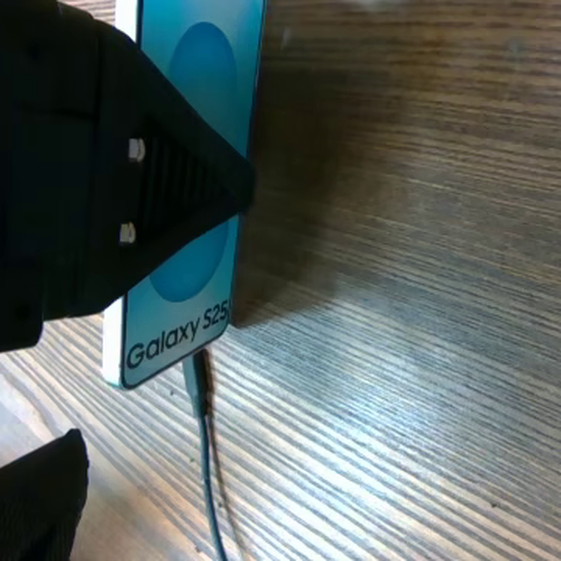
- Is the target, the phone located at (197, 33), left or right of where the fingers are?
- Left
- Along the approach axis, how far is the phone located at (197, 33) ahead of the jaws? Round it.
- 0.11 m
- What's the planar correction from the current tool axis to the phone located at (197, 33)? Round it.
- 0.04 m left / 0.08 m up
